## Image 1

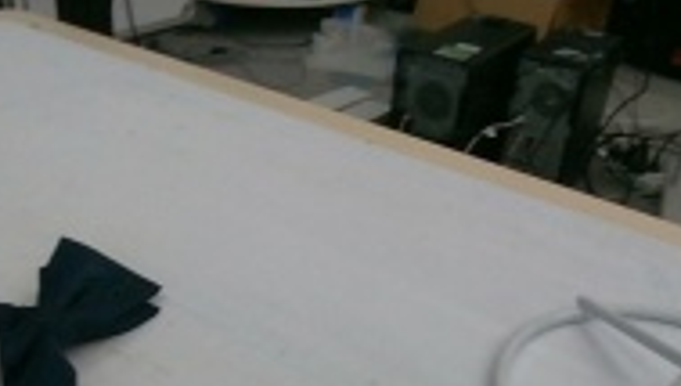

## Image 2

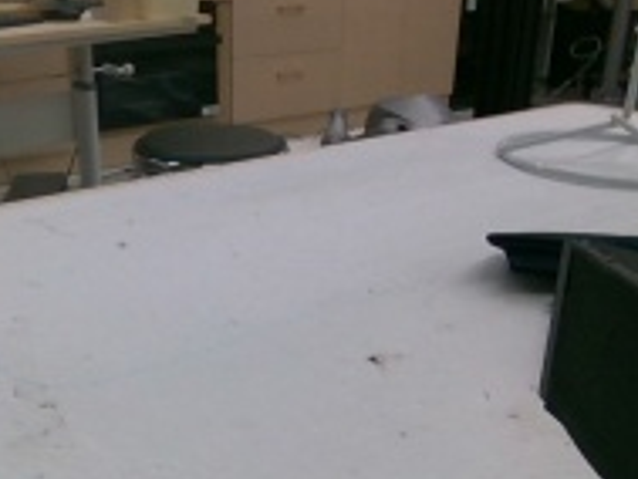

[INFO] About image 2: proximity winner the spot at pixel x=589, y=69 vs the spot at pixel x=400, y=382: spot at pixel x=400, y=382
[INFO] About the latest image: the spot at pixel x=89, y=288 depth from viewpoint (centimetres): 34
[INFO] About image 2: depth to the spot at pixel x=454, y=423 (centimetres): 25
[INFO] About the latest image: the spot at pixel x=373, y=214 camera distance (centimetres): 50
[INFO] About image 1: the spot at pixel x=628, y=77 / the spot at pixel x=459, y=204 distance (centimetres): 258
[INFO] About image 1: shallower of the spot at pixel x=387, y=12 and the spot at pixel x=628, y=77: spot at pixel x=628, y=77
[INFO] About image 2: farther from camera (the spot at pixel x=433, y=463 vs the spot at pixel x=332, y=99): spot at pixel x=332, y=99
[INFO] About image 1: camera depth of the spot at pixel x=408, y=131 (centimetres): 177
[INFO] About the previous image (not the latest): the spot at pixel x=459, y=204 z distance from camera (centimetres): 44
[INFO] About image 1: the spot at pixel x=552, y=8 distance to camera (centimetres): 252
